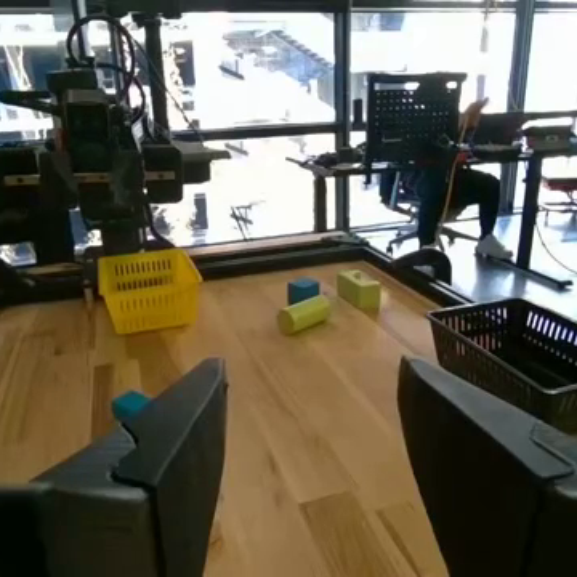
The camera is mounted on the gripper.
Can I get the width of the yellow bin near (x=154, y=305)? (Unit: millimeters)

102mm

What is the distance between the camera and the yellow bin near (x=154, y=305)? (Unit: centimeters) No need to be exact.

59cm

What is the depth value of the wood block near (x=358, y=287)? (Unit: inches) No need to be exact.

26in

